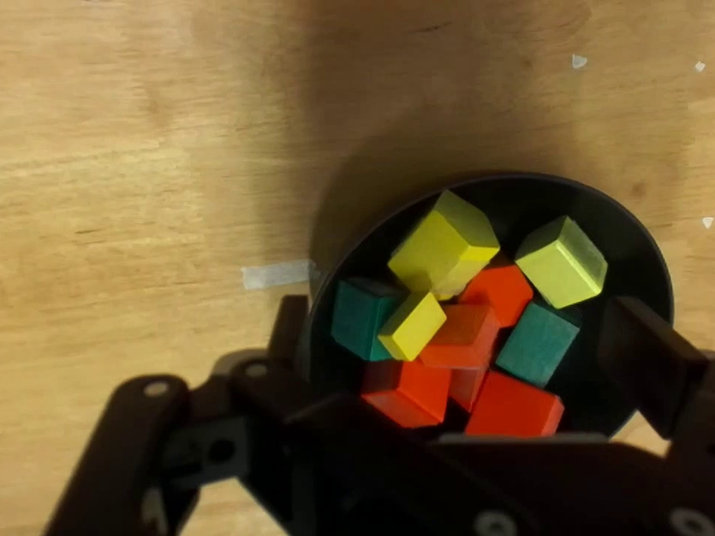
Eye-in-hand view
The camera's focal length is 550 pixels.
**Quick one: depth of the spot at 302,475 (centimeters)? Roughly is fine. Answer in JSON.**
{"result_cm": 10}

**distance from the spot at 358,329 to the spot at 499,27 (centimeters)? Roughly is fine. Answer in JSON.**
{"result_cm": 16}

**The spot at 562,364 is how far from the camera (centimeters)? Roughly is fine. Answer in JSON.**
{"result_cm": 30}

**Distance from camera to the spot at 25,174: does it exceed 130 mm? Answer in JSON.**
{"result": true}

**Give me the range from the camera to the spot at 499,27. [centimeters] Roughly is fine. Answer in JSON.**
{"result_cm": 26}

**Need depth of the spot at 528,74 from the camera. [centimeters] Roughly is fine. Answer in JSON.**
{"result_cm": 27}

